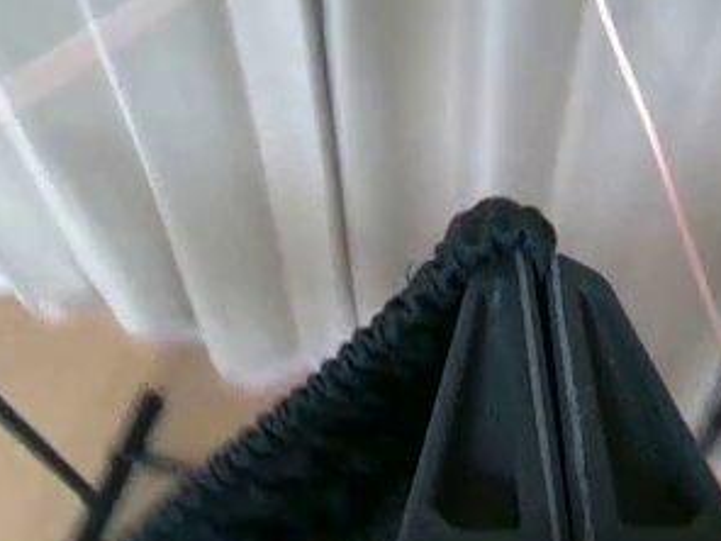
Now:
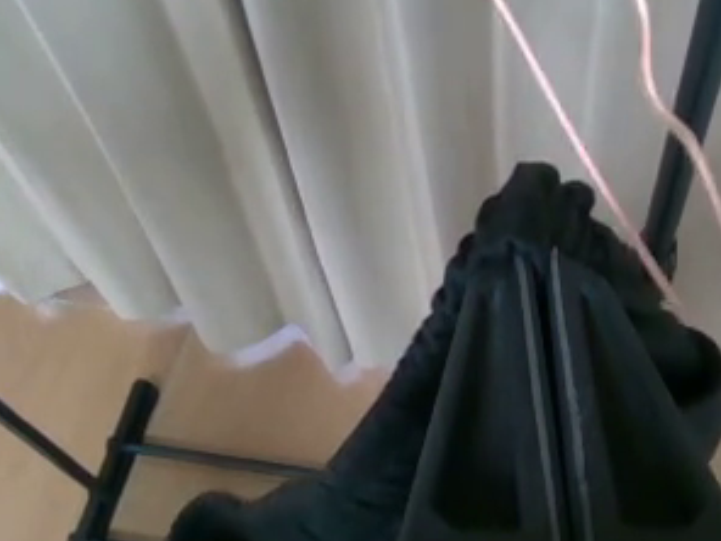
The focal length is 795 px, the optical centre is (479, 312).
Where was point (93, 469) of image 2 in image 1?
[89, 477]
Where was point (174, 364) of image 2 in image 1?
[182, 379]
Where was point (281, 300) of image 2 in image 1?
[300, 325]
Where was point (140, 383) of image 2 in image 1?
[145, 395]
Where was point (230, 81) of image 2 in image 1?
[294, 115]
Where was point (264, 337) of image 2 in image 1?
[278, 359]
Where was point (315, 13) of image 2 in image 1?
[396, 60]
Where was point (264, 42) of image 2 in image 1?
[340, 84]
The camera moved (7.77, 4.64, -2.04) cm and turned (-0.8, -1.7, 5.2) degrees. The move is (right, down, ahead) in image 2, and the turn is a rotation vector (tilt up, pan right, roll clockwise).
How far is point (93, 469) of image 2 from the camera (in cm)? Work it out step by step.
In image 1: (89, 477)
Lens distortion: small
Corrected for the turn = (89, 477) rotated by (0.8, 1.7, -5.2) degrees = (135, 496)
Disparity in x = 135 - 93 = 42 px
Pixels from centre = 135 - 479 = -344 px
Depth = (focal length * move right - pixels from centre * move ahead) / disparity = (795 * 7.77 - (-344) * (-2.04)) / 42 = (6177.15 - 701.76) / 42 = 5475.39 / 42 = 130.4 cm
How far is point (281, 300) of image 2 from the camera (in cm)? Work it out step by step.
In image 1: (300, 325)
Lens distortion: small
Corrected for the turn = (300, 325) rotated by (0.8, 1.7, -5.2) degrees = (326, 329)
Disparity in x = 326 - 281 = 45 px
Pixels from centre = 326 - 479 = -153 px
Depth = (focal length * move right - pixels from centre * move ahead) / disparity = (795 * 7.77 - (-153) * (-2.04)) / 45 = (6177.15 - 312.12) / 45 = 5865.03 / 45 = 130.3 cm
